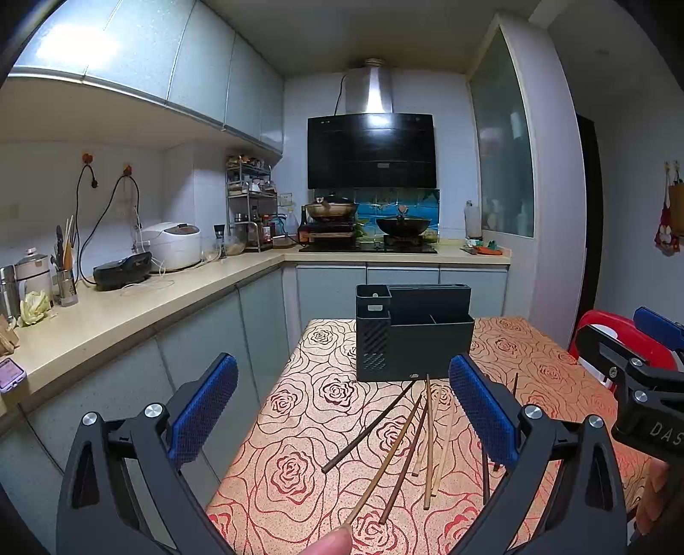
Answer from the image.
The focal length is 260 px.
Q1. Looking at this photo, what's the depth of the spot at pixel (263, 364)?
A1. The spot at pixel (263, 364) sits about 45.5 in away.

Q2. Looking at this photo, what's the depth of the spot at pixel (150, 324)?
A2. The spot at pixel (150, 324) sits about 20.3 in away.

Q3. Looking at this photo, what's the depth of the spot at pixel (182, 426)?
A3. The spot at pixel (182, 426) sits about 2.5 in away.

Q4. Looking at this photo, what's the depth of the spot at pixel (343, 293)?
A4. The spot at pixel (343, 293) sits about 53.1 in away.

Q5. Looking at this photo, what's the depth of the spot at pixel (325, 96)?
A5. The spot at pixel (325, 96) sits about 62.1 in away.

